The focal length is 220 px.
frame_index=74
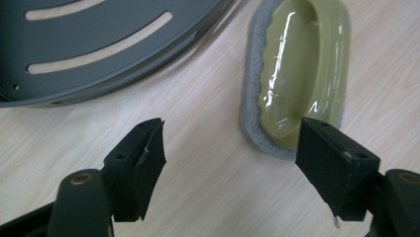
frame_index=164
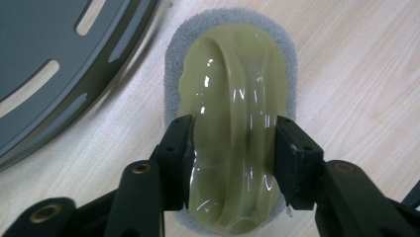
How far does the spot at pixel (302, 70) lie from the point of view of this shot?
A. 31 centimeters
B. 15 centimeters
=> B. 15 centimeters
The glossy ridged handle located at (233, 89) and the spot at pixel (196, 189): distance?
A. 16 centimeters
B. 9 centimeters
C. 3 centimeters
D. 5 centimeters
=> D. 5 centimeters
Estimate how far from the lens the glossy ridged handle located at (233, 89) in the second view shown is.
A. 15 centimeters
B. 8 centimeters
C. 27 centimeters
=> B. 8 centimeters
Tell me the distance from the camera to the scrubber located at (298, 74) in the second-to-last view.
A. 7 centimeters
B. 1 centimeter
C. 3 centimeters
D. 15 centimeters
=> D. 15 centimeters
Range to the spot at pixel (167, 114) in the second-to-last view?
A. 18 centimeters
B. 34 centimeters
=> A. 18 centimeters
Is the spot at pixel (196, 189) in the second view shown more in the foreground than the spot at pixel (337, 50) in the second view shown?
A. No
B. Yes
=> B. Yes
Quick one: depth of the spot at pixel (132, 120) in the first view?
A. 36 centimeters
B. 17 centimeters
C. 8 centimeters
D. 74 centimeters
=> B. 17 centimeters
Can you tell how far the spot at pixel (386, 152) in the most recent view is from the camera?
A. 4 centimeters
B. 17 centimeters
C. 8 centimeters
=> B. 17 centimeters
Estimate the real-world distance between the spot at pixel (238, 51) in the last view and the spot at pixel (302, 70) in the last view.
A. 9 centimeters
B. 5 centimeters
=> A. 9 centimeters
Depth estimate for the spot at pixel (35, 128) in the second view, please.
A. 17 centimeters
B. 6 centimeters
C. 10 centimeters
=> C. 10 centimeters
